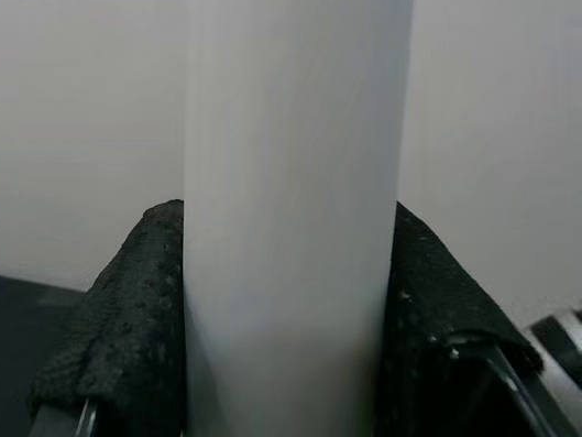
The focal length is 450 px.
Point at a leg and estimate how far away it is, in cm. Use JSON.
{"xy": [291, 185], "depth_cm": 5.8}
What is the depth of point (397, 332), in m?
0.062
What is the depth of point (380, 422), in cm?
6.5
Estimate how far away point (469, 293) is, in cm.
6.1
